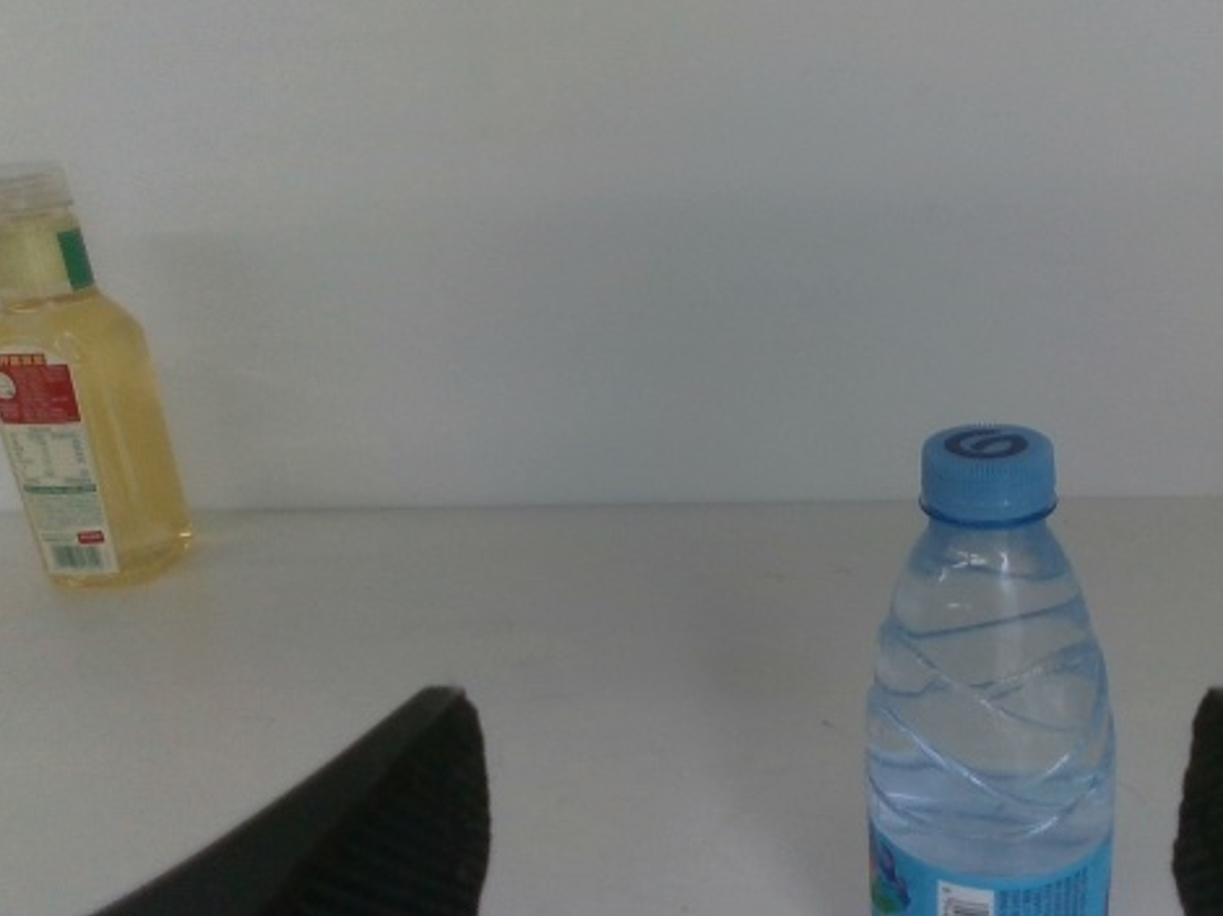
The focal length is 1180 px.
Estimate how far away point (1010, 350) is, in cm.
63.0
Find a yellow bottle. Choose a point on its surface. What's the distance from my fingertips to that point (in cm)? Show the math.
Where the fingertips would meet: at (839, 765), depth ≈ 11.9 cm
Yellow bottle: at (74, 383), depth ≈ 55.8 cm
Ahead = object depth - fingertip depth = 55.8 - 11.9 = 43.9 cm
Right of the fingertips ≈ -33.6 cm
Down from the fingertips ≈ -6.3 cm
Straight-line distance = √(ahead² + right² + down²) = √(43.9² + (-33.6)² + (-6.3)²) = 55.6 cm
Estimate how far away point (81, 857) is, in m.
0.41
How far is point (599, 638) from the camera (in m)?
0.54
